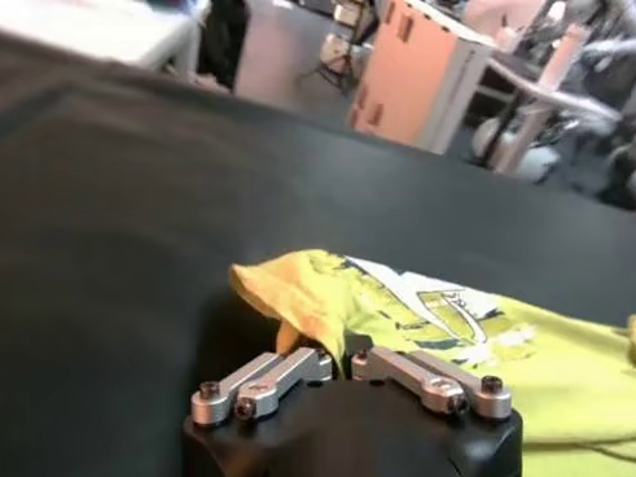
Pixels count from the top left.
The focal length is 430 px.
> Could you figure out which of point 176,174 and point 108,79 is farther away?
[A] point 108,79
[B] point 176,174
[A] point 108,79
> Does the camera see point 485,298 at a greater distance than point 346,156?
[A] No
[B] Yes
[A] No
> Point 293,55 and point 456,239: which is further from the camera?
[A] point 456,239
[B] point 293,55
[B] point 293,55
